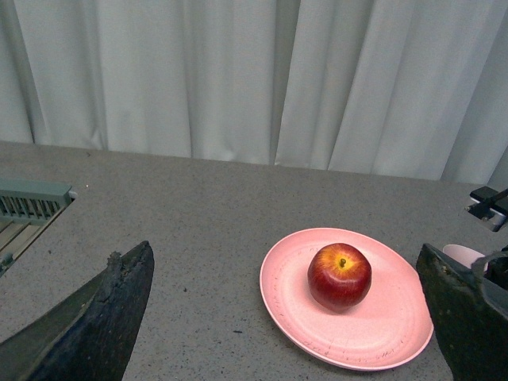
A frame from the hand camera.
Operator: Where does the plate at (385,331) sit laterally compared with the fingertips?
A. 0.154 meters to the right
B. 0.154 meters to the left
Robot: A.
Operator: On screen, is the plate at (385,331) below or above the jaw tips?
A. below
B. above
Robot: A.
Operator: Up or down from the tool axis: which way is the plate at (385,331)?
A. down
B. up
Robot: A.
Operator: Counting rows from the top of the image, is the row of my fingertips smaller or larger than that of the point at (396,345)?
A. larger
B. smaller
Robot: B.
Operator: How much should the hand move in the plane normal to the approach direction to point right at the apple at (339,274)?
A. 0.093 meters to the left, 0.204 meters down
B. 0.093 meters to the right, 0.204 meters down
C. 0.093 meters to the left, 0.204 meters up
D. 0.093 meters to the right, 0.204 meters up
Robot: B.
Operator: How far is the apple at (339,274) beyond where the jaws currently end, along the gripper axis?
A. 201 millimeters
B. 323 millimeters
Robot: A.
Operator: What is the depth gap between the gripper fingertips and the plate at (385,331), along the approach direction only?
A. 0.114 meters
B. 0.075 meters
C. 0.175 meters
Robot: C.
